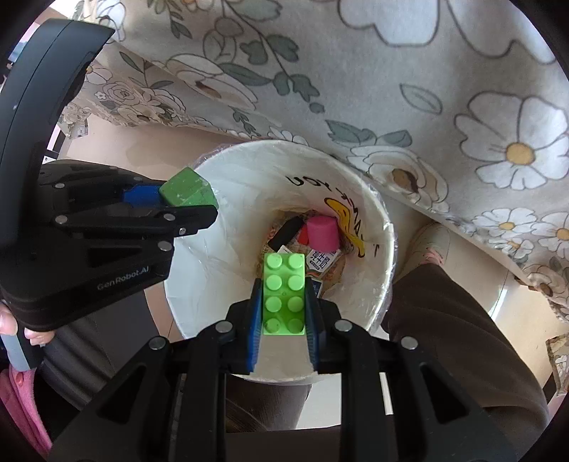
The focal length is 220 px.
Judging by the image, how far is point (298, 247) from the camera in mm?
446

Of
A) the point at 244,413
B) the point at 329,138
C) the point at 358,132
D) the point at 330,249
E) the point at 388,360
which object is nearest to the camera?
the point at 388,360

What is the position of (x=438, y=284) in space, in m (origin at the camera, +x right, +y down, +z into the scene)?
(0.236, 0.078, 0.262)

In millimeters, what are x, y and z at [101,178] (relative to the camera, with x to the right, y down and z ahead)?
(-126, -38, 110)

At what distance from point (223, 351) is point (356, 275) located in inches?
8.41

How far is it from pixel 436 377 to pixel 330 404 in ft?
2.039

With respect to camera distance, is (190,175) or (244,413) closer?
(190,175)

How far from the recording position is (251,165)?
9.83 inches

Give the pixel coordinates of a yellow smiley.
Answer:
(347,220)

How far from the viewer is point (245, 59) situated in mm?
76

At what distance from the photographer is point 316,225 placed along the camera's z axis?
1.305 feet

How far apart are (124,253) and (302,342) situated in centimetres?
21.9

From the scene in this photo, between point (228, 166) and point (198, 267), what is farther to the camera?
point (198, 267)

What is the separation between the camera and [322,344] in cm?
7.0

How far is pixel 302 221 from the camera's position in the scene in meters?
0.441

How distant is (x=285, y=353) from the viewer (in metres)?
0.220

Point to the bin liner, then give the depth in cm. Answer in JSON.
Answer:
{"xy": [249, 198], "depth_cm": 32.3}

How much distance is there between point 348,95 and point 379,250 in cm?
13.5

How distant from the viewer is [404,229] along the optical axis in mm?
401
